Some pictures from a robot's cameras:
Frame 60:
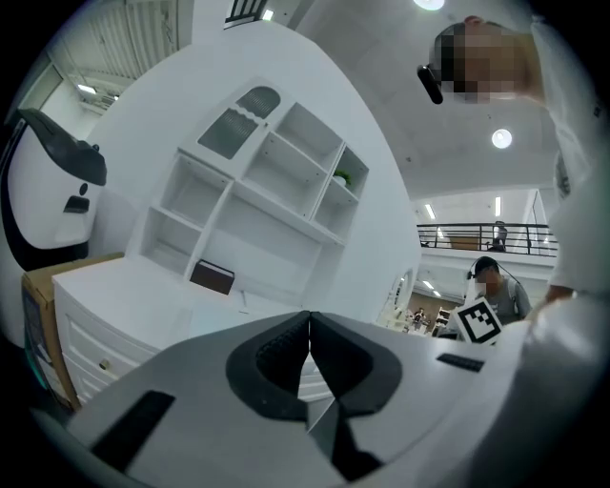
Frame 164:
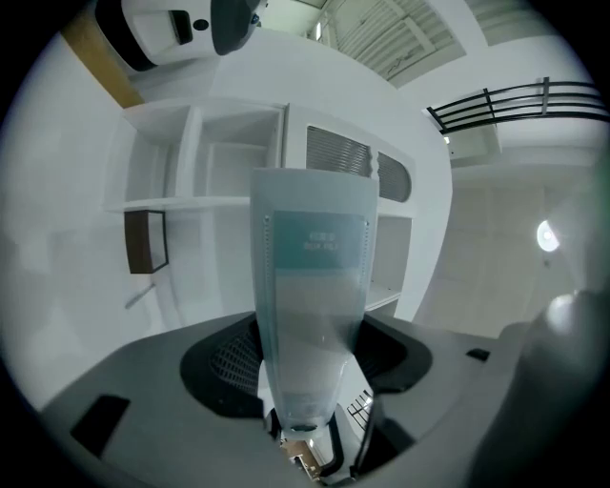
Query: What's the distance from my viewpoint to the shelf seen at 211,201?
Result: Somewhere near 0.302 m.
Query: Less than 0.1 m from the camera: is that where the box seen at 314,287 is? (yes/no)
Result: Yes
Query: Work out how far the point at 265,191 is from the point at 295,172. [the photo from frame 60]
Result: About 0.227 m, straight-line.
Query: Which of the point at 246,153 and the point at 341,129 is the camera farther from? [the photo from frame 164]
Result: I think the point at 246,153.
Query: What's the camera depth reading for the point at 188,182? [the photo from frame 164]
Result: It's 0.301 m away.
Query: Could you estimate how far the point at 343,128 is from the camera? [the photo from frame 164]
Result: Close to 0.378 m.
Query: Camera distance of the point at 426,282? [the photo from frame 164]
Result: Maybe 1.333 m.
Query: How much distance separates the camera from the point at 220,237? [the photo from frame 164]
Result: It's about 0.516 m away.
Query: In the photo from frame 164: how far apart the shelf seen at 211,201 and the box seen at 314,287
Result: Around 0.351 m.
